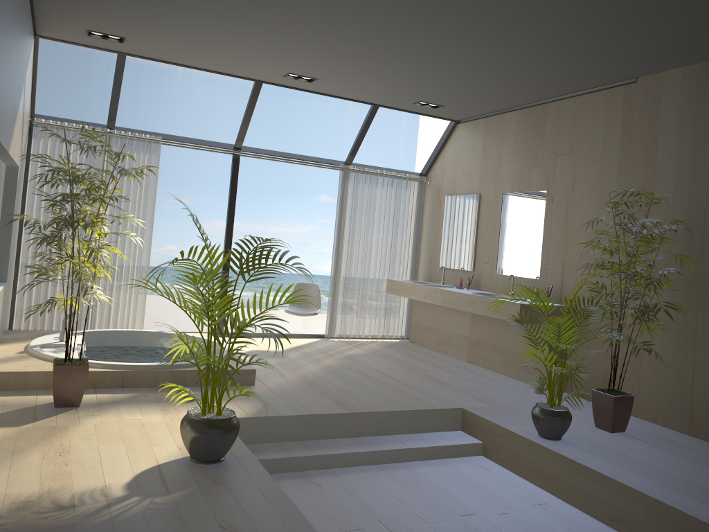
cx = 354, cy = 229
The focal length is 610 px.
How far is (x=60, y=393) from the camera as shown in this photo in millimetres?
3752

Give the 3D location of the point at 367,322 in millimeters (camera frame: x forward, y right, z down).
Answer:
(7541, 158, 1147)

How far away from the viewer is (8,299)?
5.51 metres

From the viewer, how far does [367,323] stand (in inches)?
297

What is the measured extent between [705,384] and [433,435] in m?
1.97

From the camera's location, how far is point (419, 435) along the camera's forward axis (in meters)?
4.43

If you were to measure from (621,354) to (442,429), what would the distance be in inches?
65.4

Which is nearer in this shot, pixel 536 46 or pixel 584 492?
pixel 584 492

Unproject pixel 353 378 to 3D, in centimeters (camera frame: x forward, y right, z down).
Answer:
(532, -1, 130)

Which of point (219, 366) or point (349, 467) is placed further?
point (349, 467)

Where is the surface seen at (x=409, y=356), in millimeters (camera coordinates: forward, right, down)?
(6676, 600, 1385)

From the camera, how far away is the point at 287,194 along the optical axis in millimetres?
17510

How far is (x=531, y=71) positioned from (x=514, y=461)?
10.3 feet

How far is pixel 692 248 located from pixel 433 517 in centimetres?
280

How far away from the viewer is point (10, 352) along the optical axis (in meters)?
4.58

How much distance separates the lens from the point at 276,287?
17.4 metres

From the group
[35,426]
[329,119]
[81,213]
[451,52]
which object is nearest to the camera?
[35,426]

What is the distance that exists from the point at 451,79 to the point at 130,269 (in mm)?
3742

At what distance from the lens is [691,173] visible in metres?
4.60

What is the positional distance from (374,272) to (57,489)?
517cm

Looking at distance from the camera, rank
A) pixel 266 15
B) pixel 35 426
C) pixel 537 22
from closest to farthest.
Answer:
pixel 35 426, pixel 537 22, pixel 266 15

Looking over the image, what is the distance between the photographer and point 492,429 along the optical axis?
14.2ft

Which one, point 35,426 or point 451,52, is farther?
point 451,52
